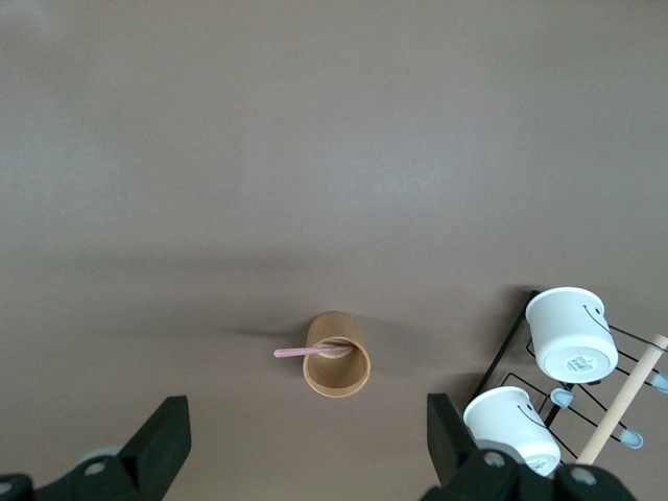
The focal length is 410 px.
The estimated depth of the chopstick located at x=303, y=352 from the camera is 18.4 inches.
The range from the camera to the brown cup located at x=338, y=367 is 22.4 inches.
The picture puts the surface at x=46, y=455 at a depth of 24.6 inches.
